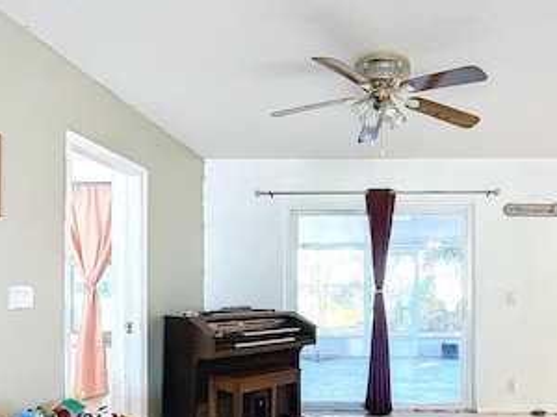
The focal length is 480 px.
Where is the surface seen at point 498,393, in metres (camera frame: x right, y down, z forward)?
(2.11, 1.78, 4.05)

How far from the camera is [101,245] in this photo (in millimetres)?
4617

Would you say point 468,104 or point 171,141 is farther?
point 171,141

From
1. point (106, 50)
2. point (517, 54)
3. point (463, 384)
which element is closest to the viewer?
point (517, 54)

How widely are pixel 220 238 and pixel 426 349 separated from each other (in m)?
2.35

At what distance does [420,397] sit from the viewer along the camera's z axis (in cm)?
447

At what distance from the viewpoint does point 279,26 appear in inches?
92.7

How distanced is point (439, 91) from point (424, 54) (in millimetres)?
515

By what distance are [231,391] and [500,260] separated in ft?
8.91

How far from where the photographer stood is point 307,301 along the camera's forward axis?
4.79m

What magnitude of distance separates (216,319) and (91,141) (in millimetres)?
1497

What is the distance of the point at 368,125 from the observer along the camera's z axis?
2719 mm

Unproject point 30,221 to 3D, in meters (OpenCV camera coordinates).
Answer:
(-1.17, 0.10, 2.67)

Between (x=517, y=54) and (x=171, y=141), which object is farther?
(x=171, y=141)

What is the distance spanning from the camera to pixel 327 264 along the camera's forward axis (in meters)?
4.80

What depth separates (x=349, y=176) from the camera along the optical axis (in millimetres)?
4683

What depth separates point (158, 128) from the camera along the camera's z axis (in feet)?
13.4

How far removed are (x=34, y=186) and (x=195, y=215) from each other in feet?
6.74

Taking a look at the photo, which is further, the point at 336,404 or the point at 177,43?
the point at 336,404

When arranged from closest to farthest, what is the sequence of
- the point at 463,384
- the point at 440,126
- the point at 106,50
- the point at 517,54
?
the point at 517,54 < the point at 106,50 < the point at 440,126 < the point at 463,384

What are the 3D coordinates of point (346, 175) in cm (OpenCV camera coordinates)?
(70, -30, 469)

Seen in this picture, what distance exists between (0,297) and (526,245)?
4.00 metres

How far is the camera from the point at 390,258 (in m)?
4.63
